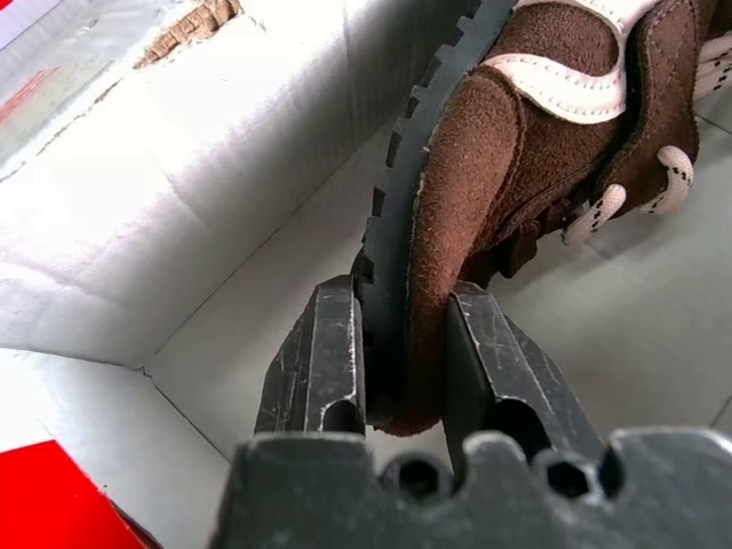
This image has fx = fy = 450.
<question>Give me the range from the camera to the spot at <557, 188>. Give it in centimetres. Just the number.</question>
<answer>10</answer>
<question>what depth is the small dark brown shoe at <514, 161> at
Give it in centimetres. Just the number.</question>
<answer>9</answer>
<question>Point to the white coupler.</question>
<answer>not in view</answer>
